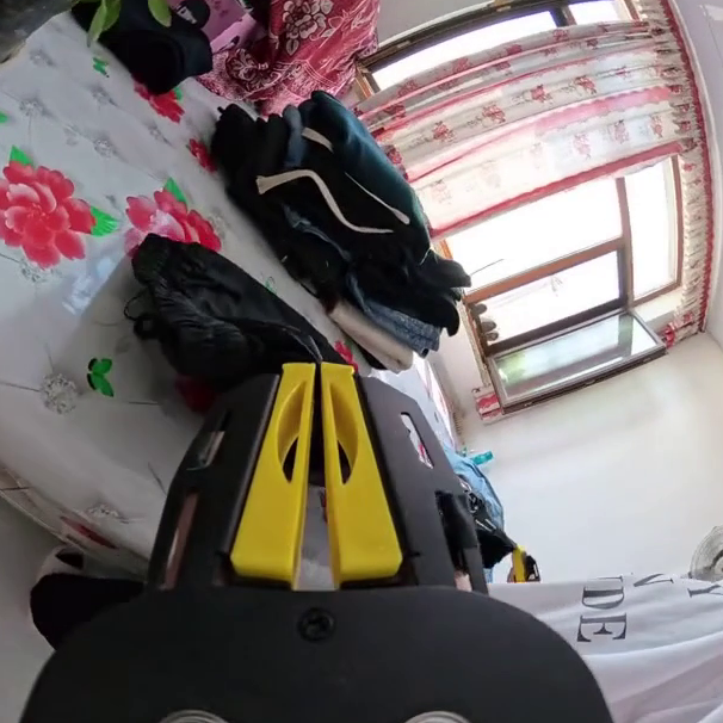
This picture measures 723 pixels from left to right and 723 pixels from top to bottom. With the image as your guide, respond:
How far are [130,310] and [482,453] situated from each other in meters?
2.648

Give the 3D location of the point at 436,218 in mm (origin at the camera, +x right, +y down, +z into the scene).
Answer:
(462, -851, 1902)

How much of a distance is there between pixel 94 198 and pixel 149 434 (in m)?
0.266

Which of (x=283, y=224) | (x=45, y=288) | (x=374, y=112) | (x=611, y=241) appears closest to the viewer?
(x=45, y=288)

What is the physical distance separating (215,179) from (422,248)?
472 millimetres

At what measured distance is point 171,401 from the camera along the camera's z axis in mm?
298

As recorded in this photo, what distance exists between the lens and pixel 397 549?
0.212 ft

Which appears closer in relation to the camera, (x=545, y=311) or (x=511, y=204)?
(x=511, y=204)

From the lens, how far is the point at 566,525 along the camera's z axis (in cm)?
187.9

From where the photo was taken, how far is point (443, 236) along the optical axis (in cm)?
192.8

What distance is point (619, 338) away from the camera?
256.0 centimetres

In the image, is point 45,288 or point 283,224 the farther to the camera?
point 283,224

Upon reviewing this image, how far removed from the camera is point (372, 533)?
67 mm

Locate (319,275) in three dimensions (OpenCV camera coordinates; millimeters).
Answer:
(-86, -182, 684)

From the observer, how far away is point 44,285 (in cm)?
19.6

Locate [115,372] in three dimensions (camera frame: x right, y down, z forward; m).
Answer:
(-0.218, 0.010, 0.247)

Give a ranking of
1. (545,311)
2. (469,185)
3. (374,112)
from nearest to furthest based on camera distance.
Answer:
(374,112) → (469,185) → (545,311)

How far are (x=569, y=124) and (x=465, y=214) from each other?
85.7 cm

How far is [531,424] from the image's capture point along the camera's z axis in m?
2.547

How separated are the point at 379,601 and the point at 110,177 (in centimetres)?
46.5

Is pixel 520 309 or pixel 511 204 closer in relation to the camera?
pixel 511 204

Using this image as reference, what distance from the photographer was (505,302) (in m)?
2.595

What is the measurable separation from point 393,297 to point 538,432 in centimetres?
223.6
